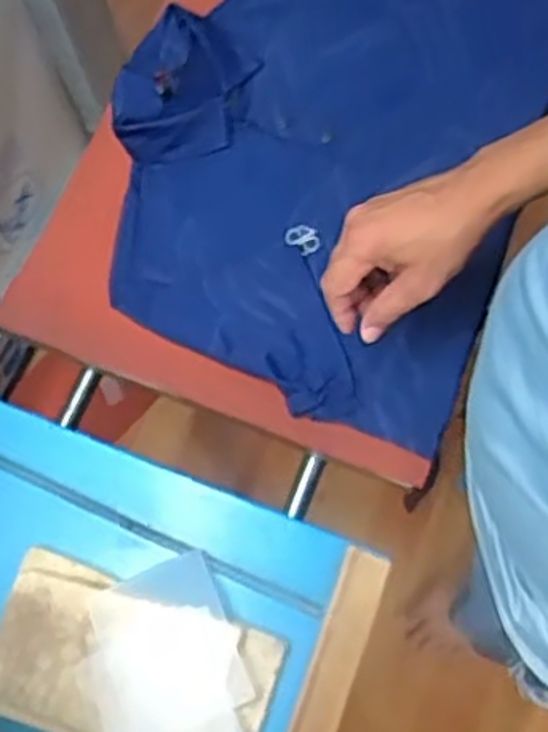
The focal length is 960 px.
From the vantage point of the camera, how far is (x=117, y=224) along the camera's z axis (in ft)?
2.834

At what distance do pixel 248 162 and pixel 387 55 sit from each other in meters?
0.169

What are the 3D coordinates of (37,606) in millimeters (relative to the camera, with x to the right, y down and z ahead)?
(-154, 155, 655)

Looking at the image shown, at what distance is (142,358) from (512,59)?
0.437m

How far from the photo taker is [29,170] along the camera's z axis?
138.4 cm

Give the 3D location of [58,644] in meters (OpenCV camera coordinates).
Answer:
(-0.138, 0.177, 0.646)

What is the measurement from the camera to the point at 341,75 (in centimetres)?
87.6

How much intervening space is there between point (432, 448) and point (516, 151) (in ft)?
0.927

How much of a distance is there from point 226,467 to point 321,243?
74.3 centimetres

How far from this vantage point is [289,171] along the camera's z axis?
33.85 inches

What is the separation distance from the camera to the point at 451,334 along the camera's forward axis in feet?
2.681

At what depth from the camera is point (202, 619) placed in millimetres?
638

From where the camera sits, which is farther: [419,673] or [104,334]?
[419,673]

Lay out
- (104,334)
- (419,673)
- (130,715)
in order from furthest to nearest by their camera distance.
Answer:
1. (419,673)
2. (104,334)
3. (130,715)

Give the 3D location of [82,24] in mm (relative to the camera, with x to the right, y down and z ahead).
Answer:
(-267, -472, 1290)

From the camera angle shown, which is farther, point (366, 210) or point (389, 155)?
point (389, 155)

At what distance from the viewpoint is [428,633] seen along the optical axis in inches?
56.90

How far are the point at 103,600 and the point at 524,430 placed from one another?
1.015 ft

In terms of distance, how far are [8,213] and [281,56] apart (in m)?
0.640

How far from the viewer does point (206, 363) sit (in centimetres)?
81.3

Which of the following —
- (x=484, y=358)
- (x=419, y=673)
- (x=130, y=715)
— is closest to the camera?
(x=484, y=358)

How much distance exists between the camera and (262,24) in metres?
0.897

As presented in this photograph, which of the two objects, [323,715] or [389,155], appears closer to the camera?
[323,715]
